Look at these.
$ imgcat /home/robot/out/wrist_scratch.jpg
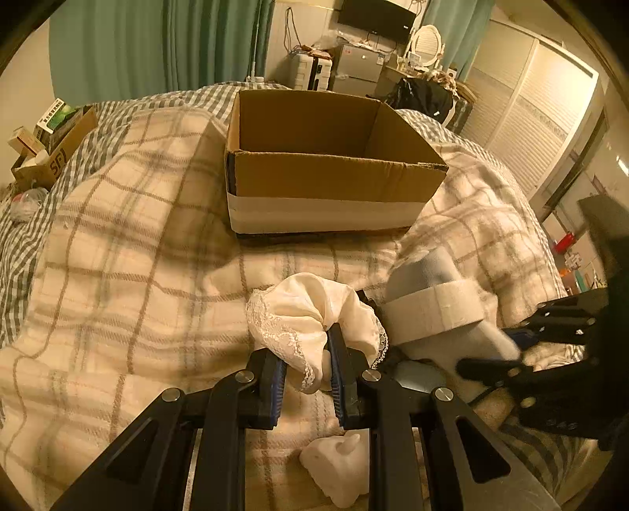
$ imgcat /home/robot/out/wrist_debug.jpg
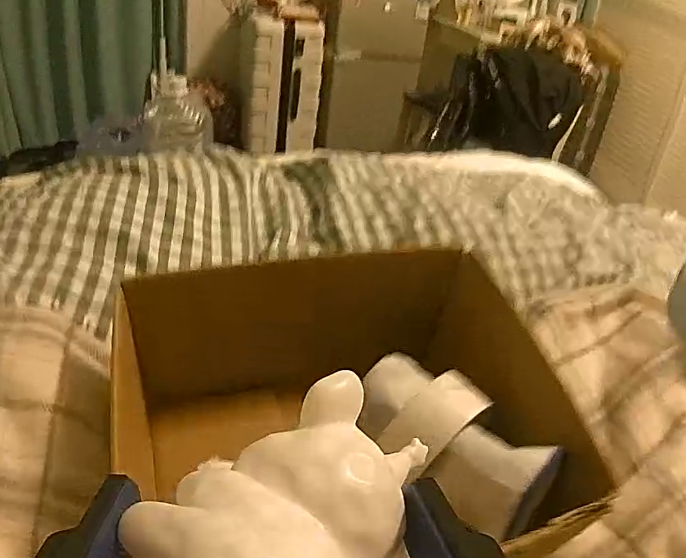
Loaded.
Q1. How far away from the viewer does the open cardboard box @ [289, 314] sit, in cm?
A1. 29.2

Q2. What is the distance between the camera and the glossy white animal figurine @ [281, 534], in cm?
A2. 8.6

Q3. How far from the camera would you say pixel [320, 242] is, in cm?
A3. 44.1

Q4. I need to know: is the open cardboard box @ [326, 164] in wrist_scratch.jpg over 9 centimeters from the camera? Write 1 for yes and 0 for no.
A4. 1

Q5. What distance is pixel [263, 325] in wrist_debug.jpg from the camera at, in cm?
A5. 29.2

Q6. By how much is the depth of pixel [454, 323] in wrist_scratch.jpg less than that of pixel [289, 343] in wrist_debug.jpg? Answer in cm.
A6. 18.2

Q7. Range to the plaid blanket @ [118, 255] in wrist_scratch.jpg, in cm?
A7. 15.6

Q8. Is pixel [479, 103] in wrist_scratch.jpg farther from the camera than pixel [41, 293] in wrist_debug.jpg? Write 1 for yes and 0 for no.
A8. 1

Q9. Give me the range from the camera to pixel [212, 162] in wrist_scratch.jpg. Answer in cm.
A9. 24.0

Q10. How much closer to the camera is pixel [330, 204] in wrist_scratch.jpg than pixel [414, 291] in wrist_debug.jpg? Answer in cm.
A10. 10.8

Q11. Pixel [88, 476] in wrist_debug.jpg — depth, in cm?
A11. 22.1

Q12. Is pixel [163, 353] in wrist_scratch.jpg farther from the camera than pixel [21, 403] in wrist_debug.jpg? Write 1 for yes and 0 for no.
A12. 0

